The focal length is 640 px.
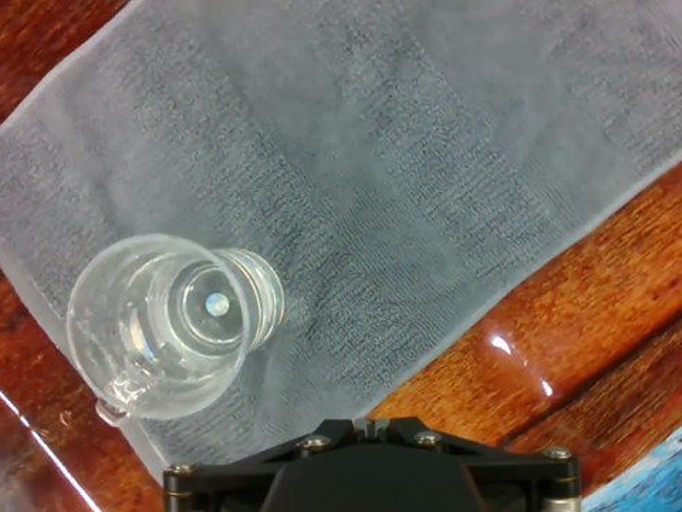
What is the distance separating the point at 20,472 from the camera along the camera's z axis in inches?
18.89

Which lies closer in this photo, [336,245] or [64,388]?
[336,245]

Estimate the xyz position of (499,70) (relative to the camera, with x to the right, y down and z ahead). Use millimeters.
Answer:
(106, -124, 426)

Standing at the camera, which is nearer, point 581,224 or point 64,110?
point 581,224

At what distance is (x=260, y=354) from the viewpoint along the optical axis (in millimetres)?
450

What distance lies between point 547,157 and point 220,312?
0.244 meters

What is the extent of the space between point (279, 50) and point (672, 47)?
0.856 feet

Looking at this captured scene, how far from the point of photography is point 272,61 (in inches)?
17.44

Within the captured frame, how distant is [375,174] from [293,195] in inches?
2.31

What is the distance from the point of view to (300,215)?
444 millimetres

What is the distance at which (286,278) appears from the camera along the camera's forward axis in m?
0.448

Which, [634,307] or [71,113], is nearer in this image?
[634,307]

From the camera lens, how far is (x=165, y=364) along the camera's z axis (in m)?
0.389

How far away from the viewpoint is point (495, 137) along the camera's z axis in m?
0.428

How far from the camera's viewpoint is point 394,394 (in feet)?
1.455

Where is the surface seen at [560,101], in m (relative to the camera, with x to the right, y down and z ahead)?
(0.146, -0.103, 0.423)

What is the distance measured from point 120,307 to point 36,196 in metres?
0.151

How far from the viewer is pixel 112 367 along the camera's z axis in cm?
35.0

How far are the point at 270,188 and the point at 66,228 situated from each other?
5.81 inches

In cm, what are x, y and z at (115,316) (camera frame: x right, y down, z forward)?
(-12.4, 3.4, 36.3)

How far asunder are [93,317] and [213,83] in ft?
0.616
